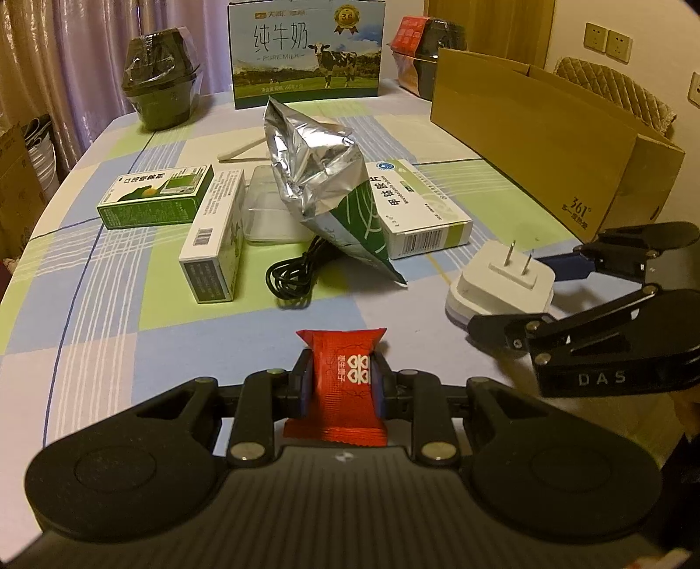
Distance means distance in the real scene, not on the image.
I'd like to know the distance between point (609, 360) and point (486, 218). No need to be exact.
around 22 centimeters
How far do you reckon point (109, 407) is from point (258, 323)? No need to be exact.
around 11 centimeters
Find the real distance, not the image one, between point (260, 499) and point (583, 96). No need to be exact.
around 60 centimeters
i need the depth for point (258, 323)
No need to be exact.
around 19 centimeters
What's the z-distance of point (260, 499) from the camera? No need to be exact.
around 5 centimeters
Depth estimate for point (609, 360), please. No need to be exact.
around 8 centimeters
